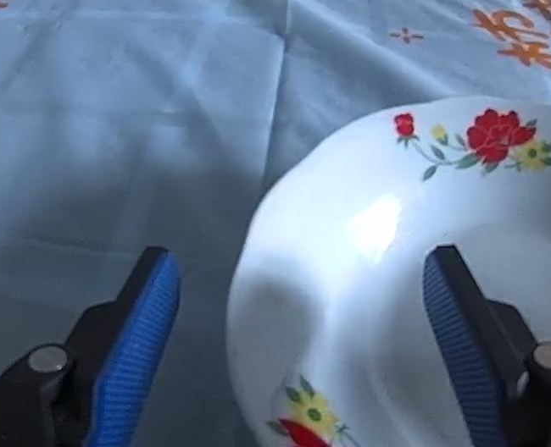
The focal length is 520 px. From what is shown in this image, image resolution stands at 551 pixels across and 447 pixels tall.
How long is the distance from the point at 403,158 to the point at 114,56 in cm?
18.5

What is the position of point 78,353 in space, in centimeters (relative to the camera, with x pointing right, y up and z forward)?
(-3.4, -2.4, 8.5)

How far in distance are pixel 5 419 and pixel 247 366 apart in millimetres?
56

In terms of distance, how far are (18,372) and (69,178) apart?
14.7cm

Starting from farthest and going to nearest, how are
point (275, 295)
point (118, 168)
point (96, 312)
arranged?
point (118, 168), point (275, 295), point (96, 312)

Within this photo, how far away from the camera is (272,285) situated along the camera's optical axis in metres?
0.133

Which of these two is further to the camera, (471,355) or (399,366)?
(399,366)

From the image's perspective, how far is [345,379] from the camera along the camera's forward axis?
0.131 meters

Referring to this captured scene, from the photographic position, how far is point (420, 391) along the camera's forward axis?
13.7cm

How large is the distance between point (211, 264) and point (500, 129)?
0.116 m

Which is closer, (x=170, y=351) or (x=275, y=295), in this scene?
(x=275, y=295)

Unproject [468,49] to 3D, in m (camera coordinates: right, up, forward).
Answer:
(0.118, 0.103, 0.287)

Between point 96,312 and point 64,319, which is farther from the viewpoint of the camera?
point 64,319

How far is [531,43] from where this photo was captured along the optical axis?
29.8 cm

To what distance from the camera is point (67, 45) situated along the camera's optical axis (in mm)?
283

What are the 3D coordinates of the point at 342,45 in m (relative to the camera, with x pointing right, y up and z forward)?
(0.039, 0.102, 0.283)

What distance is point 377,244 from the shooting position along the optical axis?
16.3cm

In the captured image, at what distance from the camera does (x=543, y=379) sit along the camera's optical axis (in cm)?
7.4

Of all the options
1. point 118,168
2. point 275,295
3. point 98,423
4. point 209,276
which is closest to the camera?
point 98,423

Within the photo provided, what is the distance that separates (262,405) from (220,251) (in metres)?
0.089

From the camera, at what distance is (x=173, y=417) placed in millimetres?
146

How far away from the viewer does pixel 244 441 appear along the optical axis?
143 mm
